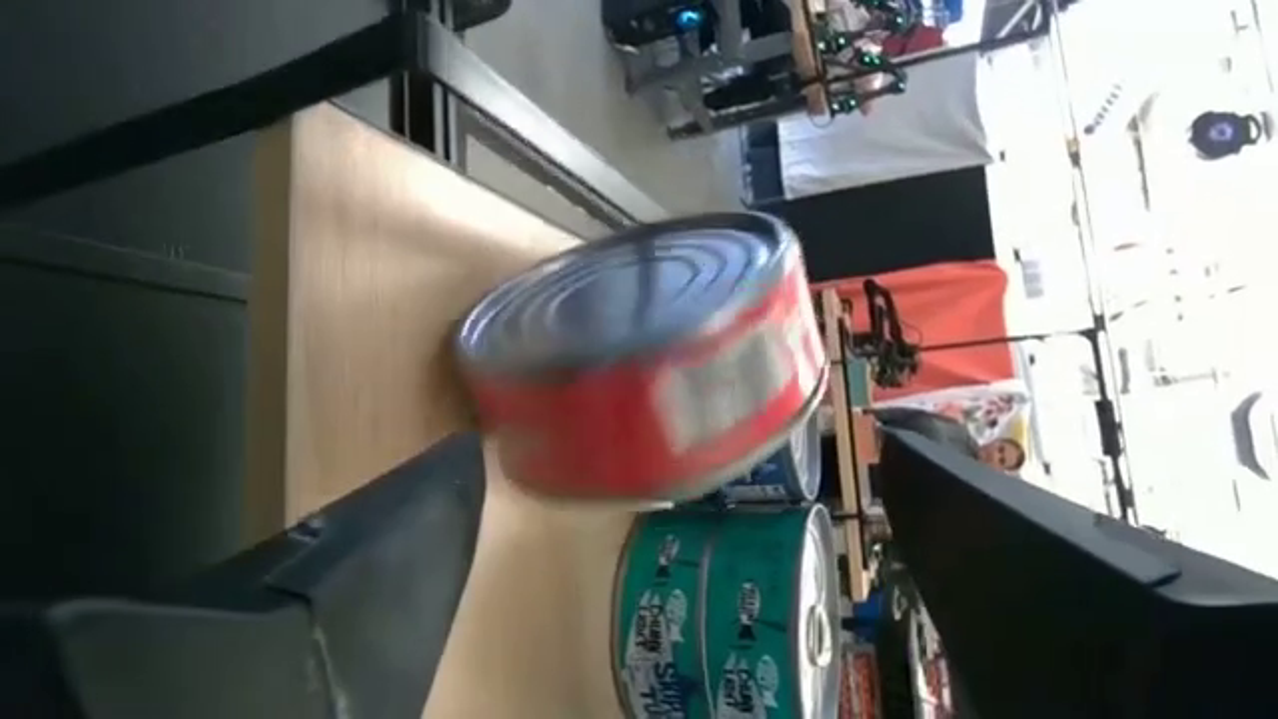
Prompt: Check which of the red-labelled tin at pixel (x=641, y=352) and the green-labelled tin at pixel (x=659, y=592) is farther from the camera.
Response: From the camera's viewpoint, the farther of the red-labelled tin at pixel (x=641, y=352) and the green-labelled tin at pixel (x=659, y=592) is the green-labelled tin.

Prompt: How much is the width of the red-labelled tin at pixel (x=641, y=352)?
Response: Side to side, the width of the red-labelled tin at pixel (x=641, y=352) is about 0.079 metres.

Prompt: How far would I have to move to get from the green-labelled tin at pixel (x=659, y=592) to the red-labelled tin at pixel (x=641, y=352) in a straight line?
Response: The vector from the green-labelled tin at pixel (x=659, y=592) to the red-labelled tin at pixel (x=641, y=352) has a length of 0.133 metres.

